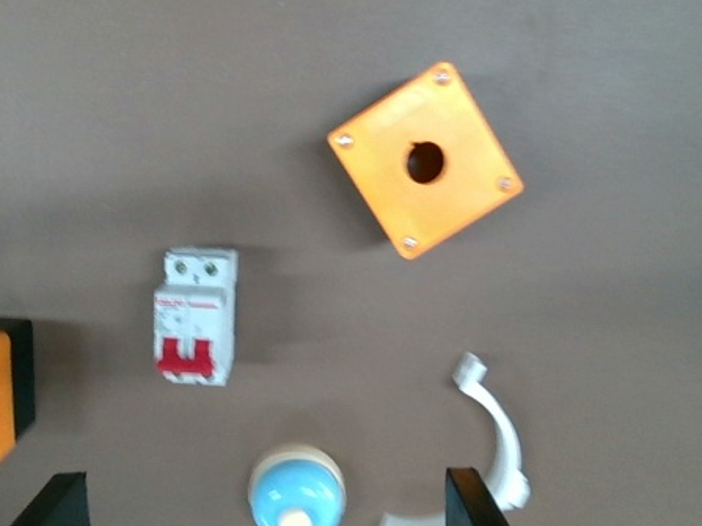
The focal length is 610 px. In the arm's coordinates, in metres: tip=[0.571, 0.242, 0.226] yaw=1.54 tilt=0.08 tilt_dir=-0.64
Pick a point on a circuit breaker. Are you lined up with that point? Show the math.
Circuit breaker: pixel (197, 297)
Spot straight below the gripper: (303, 285)
Error right in the image ≈ -0.055 m
Error up in the image ≈ 0.008 m
Image right, in the arm's axes = (cos(yaw), sin(yaw)) = (cos(1.54), sin(1.54)) = (0.031, 1.000)
Image up, in the arm's axes = (-sin(yaw), cos(yaw)) = (-1.000, 0.031)
Move = error right · image right + error up · image up = -0.055 · (0.031, 1.000) + 0.008 · (-1.000, 0.031) = (-0.010, -0.055) m
Target = tip + move = (0.571, 0.242) + (-0.010, -0.055) = (0.561, 0.187) m
Length of the move = √((-0.010)² + (-0.055)²) = 0.056 m
Lined up (within 0.02 m)? 0.056 ≥ 0.02, so no
